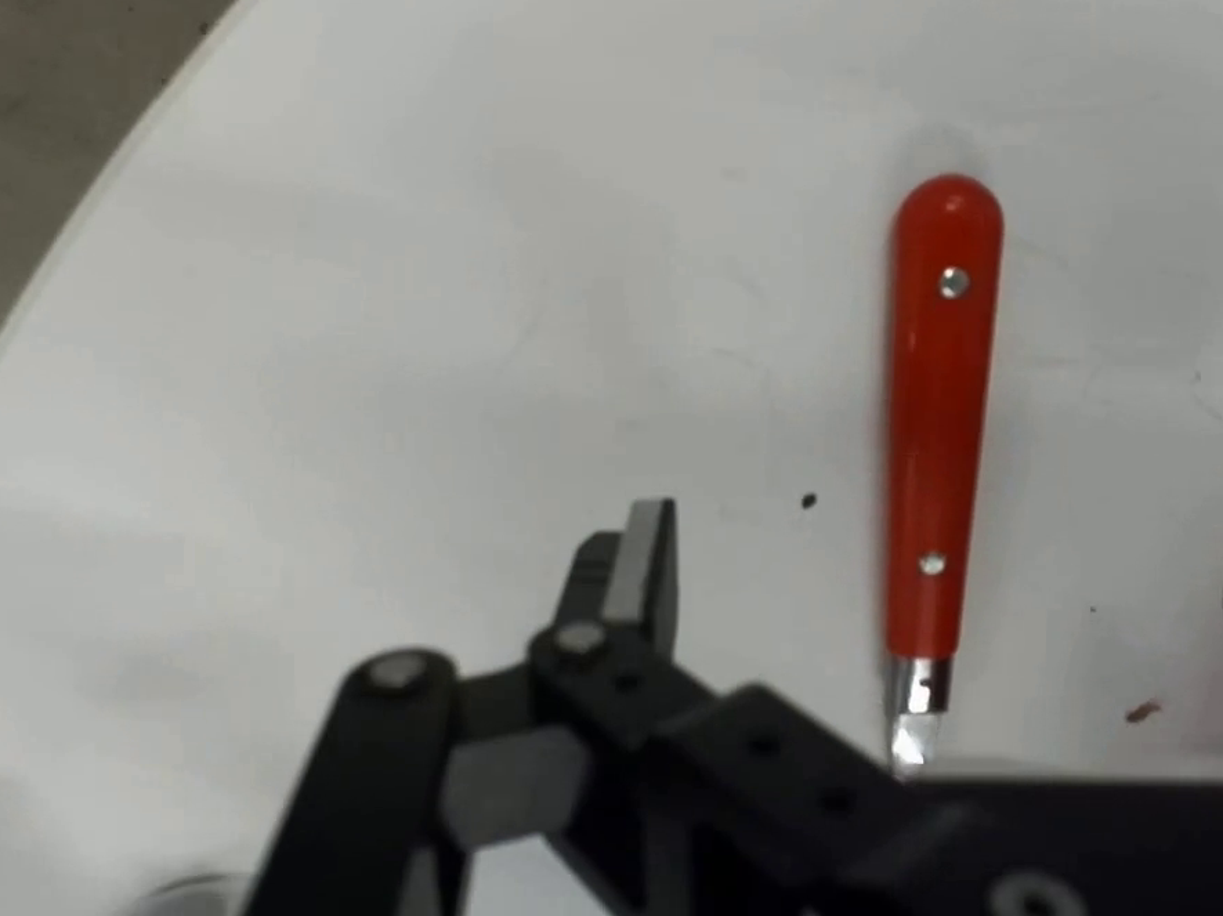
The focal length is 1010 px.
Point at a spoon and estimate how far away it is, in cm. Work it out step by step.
Location: (939, 423)
Opposite edges: (885, 469), (977, 476)
Span in the image = √((977 - 885)² + (476 - 469)²) = 92 px
True span ≈ 1.6 cm
Distance = focal length × true span / span in the image = 1010 × 1.6 / 92 = 17.6 cm
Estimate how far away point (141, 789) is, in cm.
20.5
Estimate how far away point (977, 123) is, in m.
0.167
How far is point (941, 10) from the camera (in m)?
0.162
